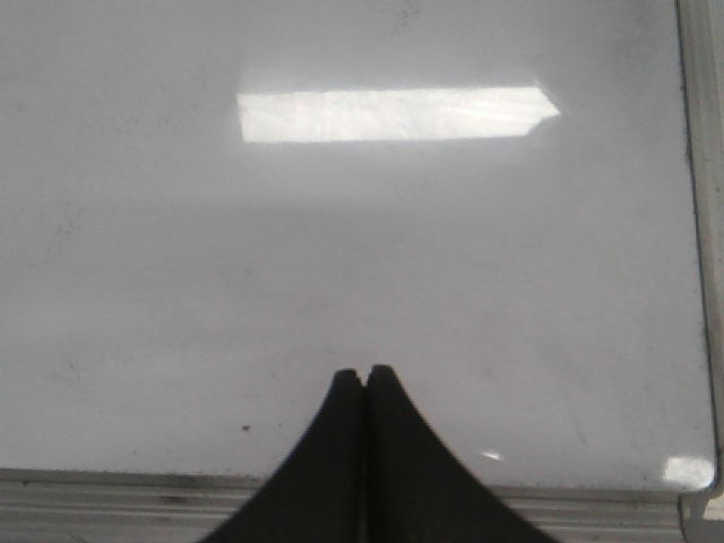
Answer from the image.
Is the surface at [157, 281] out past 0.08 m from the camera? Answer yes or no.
Yes.
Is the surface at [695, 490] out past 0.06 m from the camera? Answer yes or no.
Yes.
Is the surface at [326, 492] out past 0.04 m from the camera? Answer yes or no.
Yes.
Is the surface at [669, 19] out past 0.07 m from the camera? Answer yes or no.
Yes.
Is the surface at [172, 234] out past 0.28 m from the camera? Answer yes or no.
No.
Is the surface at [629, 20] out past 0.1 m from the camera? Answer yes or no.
Yes.
